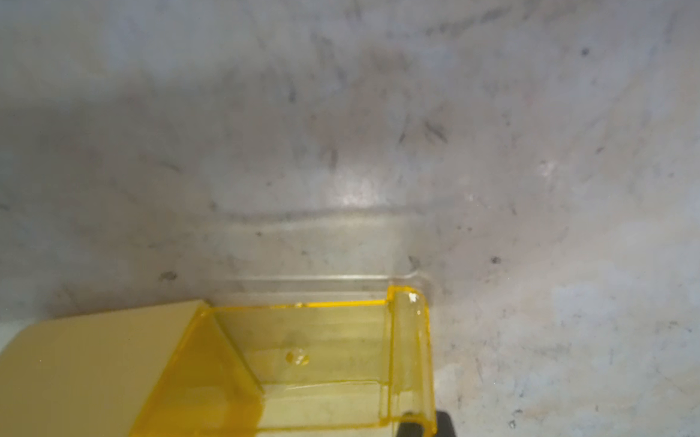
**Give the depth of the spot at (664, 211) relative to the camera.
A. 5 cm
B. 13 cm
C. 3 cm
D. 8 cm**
D

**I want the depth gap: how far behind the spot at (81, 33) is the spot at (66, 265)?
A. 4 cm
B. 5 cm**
A

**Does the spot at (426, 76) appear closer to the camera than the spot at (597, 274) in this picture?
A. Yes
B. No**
A

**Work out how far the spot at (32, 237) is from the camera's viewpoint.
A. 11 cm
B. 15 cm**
A

